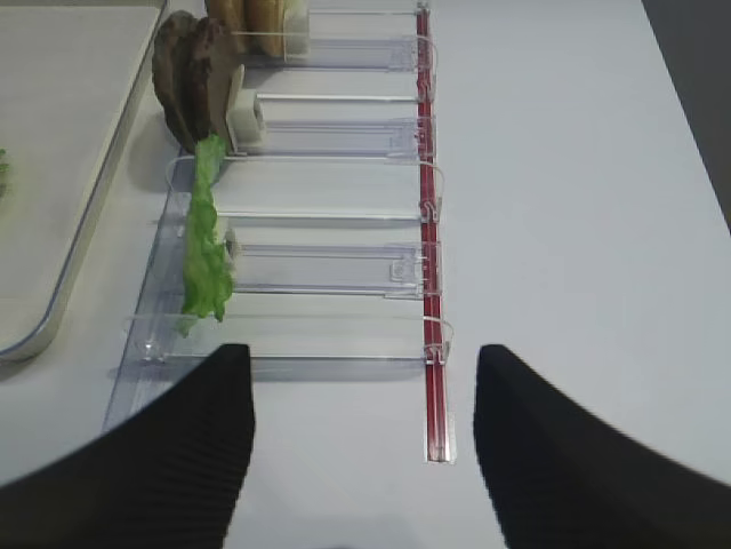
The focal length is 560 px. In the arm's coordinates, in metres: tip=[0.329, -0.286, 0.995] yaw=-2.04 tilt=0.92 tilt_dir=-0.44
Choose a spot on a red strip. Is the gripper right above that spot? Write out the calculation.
Red strip: pixel (438, 422)
Where the gripper would land: (381, 499)
Gap right in the image ≈ 0.032 m
Gap up in the image ≈ 0.040 m
Image right, in the arm's axes = (cos(yaw), sin(yaw)) = (cos(-2.04), sin(-2.04)) = (-0.452, -0.892)
Image up, in the arm's axes = (-sin(yaw), cos(yaw)) = (0.892, -0.452)
Move = gap right · image right + gap up · image up = 0.032 · (-0.452, -0.892) + 0.040 · (0.892, -0.452) = (0.021, -0.047) m
Goal = tip + move = (0.329, -0.286) + (0.021, -0.047) = (0.350, -0.333) m
Length of the move = √(0.021² + (-0.047)²) = 0.051 m
Lined up (within 0.02 m)? 0.051 ≥ 0.02, so no
